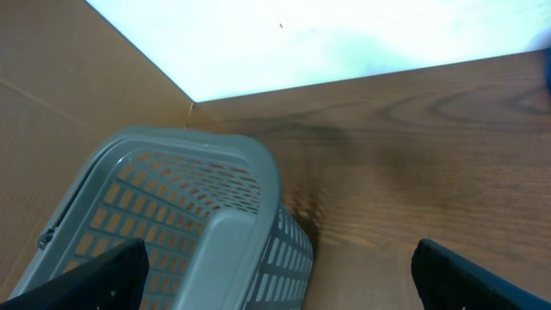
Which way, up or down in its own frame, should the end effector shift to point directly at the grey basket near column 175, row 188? down
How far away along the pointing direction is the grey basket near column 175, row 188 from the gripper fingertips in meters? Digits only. 0.326
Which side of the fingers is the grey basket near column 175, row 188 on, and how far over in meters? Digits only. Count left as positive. 0.172
